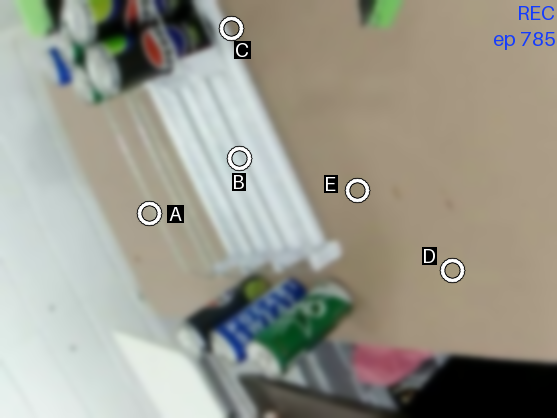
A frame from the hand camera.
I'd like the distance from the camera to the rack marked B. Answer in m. around 0.666 m
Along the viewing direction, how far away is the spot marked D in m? around 0.503 m
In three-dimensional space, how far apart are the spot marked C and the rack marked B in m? around 0.160 m
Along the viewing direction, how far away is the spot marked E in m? around 0.550 m
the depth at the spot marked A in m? around 0.963 m
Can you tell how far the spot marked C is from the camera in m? around 0.580 m
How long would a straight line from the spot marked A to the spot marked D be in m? around 0.606 m
